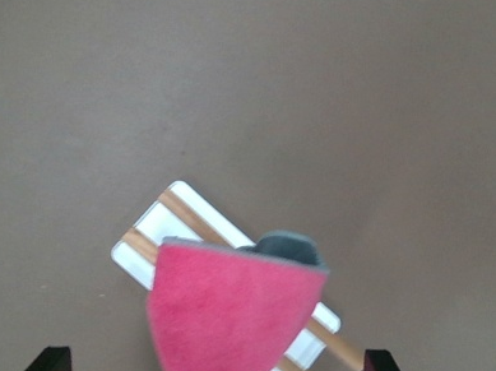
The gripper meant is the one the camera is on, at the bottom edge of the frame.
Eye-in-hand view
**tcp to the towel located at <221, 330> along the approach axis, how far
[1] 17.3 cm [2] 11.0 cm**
1

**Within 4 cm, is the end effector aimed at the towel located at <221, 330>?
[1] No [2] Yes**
1

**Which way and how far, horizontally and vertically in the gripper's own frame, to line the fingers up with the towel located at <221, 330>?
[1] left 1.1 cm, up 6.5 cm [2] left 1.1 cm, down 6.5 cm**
2

